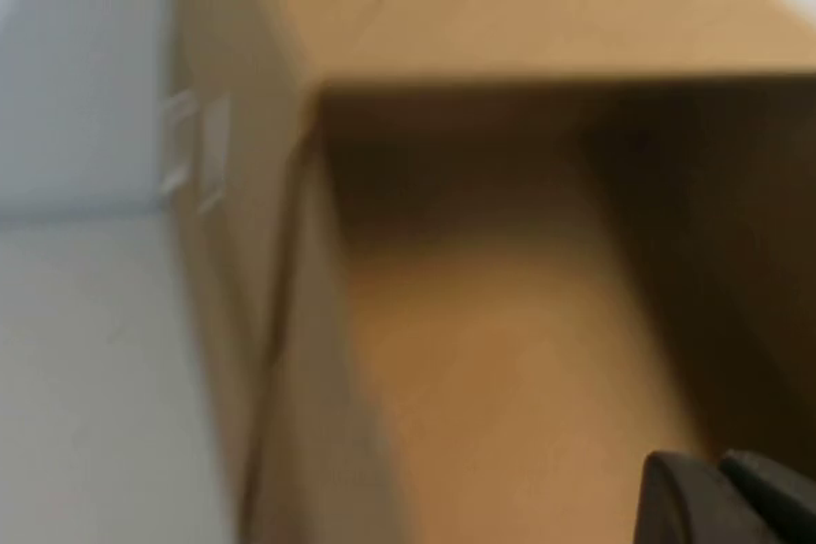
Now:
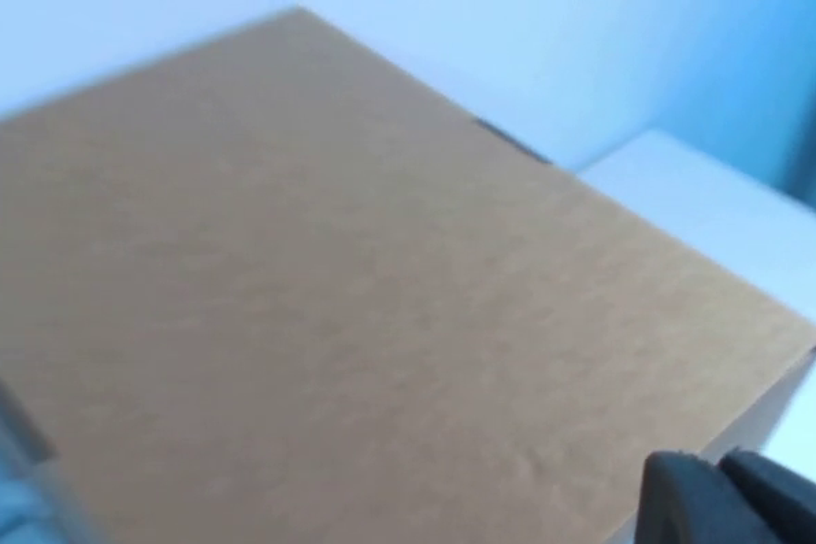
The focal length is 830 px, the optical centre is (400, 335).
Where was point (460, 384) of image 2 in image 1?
out of view
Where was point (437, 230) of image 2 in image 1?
out of view
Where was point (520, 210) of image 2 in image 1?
out of view
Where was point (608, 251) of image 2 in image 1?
out of view
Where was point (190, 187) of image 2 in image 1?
out of view
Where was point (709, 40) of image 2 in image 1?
out of view
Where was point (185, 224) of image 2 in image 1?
out of view
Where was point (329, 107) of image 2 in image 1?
out of view
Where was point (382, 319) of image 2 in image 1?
out of view
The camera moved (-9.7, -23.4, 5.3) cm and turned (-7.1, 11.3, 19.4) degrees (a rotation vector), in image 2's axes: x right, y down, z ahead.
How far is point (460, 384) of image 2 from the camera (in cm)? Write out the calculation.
Match in image 1: out of view, so can't triangulate
Estimated depth ~ 31.1 cm
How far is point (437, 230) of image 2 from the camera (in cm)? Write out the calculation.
Match in image 1: out of view, so can't triangulate
Estimated depth ~ 36.8 cm
